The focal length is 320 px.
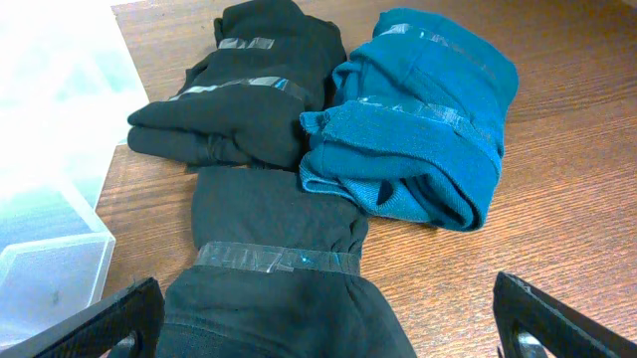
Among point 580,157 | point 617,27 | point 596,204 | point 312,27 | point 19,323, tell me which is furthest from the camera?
point 617,27

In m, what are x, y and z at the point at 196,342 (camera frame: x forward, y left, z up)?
(0.162, 0.060, -0.083)

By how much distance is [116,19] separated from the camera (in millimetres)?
468

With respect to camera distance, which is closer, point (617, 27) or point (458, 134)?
point (458, 134)

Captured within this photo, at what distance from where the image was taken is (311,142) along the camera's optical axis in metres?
0.226

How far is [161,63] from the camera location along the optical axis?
388 mm

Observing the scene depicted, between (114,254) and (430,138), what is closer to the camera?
(430,138)

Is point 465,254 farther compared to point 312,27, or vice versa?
point 312,27

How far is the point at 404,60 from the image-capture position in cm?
24.7

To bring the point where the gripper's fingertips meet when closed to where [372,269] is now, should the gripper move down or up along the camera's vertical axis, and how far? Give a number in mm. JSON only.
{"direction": "down", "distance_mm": 28}

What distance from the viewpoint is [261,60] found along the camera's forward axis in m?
0.291

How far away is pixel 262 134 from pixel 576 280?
235 mm

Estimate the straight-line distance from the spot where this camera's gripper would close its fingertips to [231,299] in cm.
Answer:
9.7

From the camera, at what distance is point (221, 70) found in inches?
11.62

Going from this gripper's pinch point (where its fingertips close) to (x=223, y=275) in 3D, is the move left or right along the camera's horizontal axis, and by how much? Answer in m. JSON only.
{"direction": "left", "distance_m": 0.052}

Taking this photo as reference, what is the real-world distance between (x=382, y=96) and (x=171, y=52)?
0.298m

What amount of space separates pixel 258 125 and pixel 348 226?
100 millimetres

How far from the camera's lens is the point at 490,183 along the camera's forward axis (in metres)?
0.211

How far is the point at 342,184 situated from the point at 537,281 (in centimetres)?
14.2

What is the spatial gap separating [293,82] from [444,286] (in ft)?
0.609

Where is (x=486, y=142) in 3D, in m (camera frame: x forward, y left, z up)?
(0.220, -0.117, 0.024)

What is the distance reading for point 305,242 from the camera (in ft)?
0.657

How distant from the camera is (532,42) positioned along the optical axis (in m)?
0.387

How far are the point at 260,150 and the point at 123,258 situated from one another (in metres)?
0.125

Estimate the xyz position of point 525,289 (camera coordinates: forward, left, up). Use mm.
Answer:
(78, -51, -27)

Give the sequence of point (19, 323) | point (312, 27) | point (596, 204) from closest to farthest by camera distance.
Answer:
point (19, 323) → point (596, 204) → point (312, 27)

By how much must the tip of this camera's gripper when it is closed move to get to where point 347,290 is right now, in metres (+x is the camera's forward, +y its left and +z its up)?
(0.087, -0.018, -0.029)
